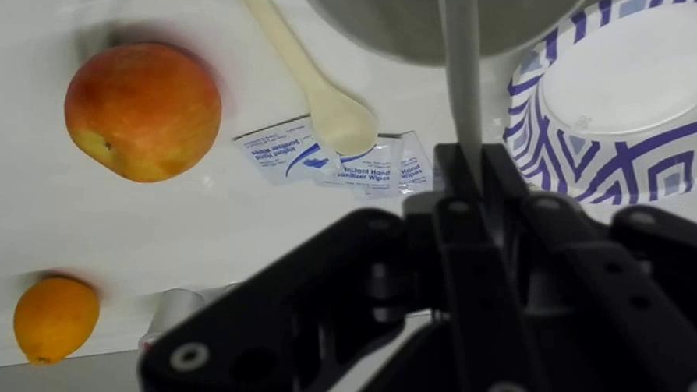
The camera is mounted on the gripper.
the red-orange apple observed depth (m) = 0.275
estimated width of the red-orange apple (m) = 0.074
